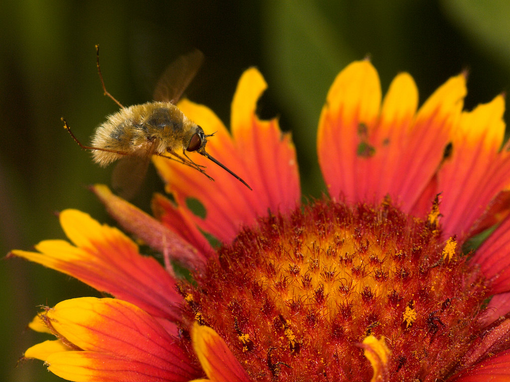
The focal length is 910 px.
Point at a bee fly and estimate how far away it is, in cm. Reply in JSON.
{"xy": [151, 129], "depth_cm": 7.1}
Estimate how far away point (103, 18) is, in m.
0.100
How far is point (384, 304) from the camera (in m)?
0.063
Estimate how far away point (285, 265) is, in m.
0.066
